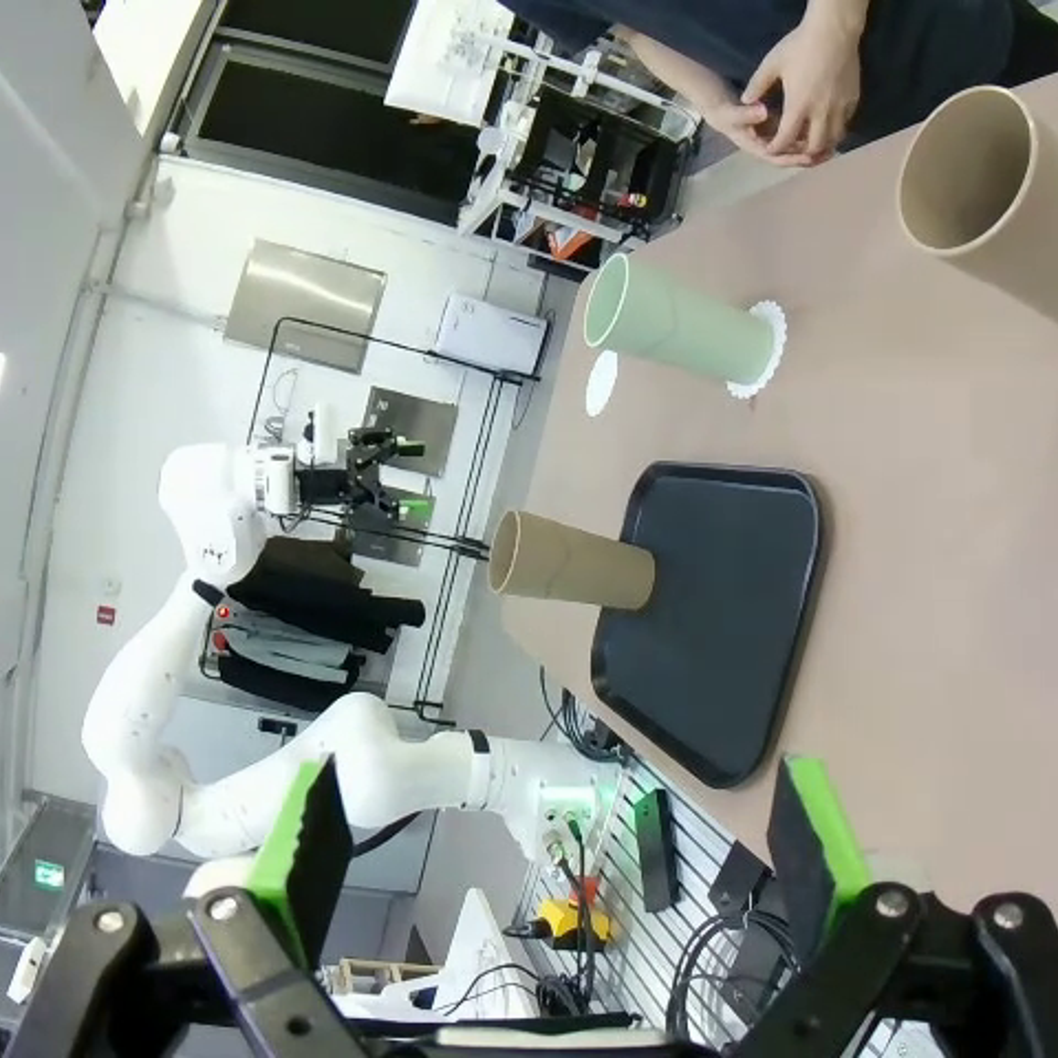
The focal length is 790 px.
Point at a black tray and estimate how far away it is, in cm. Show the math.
Pixel: (695, 666)
Opposite edges: (669, 752), (742, 468)
Span in the image = √((742 − 669)² + (752 − 468)²) = 293 px
Physical span ≈ 26.5 cm
Distance = focal length × physical span ÷ span in the image = 790 × 26.5 ÷ 293 = 71.5 cm
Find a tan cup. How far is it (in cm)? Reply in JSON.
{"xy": [1056, 265], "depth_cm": 26.7}
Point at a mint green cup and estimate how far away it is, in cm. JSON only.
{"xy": [640, 314], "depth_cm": 64.0}
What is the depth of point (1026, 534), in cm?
38.8
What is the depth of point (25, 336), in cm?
320.6
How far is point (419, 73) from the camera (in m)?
2.820
